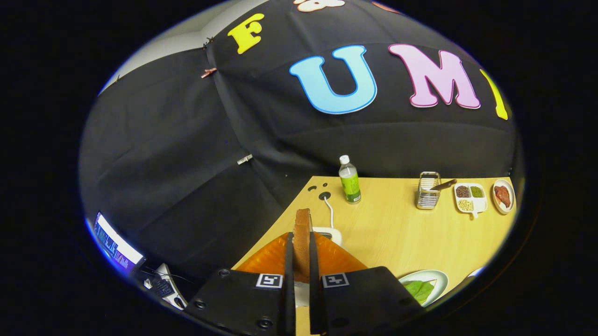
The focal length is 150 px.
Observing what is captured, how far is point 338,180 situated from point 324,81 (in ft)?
1.66

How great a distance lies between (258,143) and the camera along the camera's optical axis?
2.818 feet

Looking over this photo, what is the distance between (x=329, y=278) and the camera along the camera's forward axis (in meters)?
0.07

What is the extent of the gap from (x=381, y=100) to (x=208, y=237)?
1.06m

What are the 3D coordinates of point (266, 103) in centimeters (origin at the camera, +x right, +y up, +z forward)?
(-18.8, 41.8, 69.5)

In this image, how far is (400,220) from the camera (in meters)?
0.39

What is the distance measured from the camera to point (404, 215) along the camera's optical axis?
15.57 inches

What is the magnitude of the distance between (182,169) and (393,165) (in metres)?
0.98

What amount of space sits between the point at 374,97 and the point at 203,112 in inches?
33.11

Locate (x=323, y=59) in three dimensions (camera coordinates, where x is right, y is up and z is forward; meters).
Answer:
(0.081, 0.510, 0.429)

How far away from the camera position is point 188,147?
0.60m

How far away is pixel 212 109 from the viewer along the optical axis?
0.69 metres

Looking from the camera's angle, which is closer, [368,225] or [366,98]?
[368,225]

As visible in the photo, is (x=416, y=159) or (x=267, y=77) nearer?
(x=416, y=159)

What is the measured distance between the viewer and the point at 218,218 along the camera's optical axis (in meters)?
0.69

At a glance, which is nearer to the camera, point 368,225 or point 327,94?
point 368,225

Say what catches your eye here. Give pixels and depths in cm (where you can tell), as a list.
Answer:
- white cable (331, 212)
- wire holder (428, 191)
- orange toaster (266, 259)
- wooden table (397, 234): 35.4 cm
- white plate (439, 277)
- plastic bottle (350, 179): 49.8 cm

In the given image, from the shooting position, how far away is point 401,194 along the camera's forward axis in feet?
1.56
